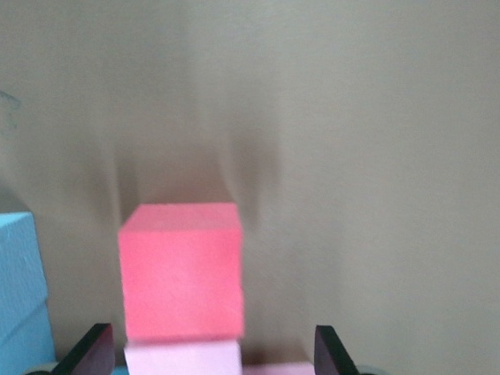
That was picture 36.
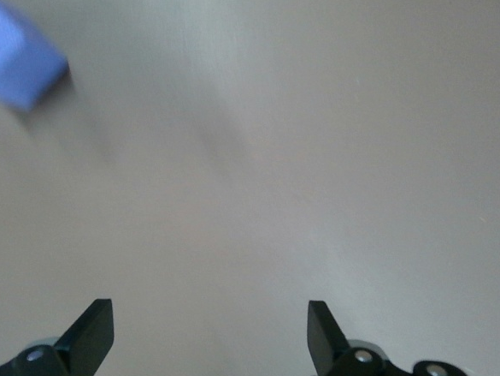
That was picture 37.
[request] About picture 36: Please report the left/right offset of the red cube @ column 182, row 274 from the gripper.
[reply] Left by 0.014 m
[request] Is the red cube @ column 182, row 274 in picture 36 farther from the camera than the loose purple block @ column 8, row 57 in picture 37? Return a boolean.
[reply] False
